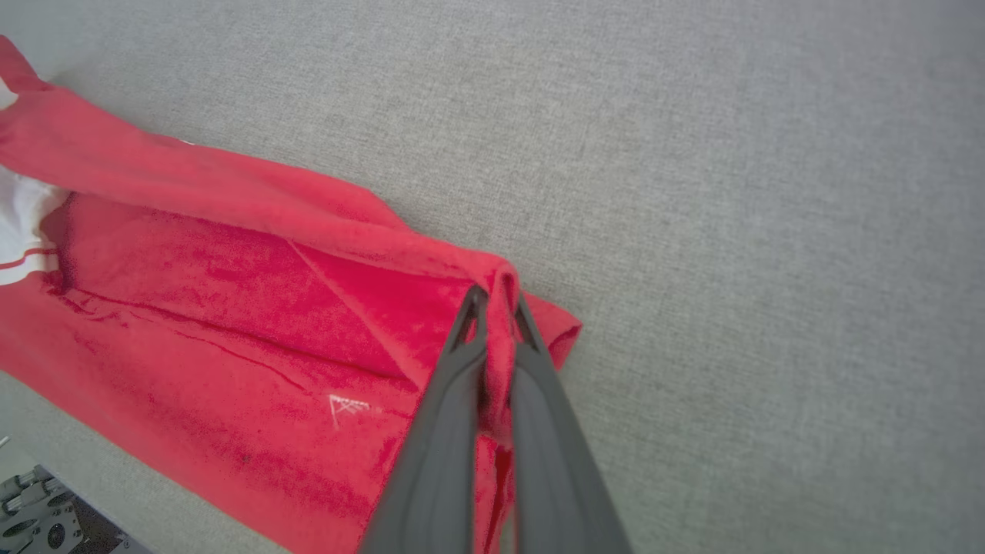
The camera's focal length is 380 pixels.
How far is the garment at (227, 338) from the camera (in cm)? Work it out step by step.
Actual size ≈ 15.6 cm
Opposite edges: (170, 477), (299, 169)
Size in pixels = √((299 - 170)² + (477 - 169)²) = 334 px
Depth = focal length · actual size / size in pixels = 380 · 15.6 / 334 = 17.7 cm
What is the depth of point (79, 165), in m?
0.205
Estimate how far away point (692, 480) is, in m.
0.140
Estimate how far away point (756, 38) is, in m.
0.196
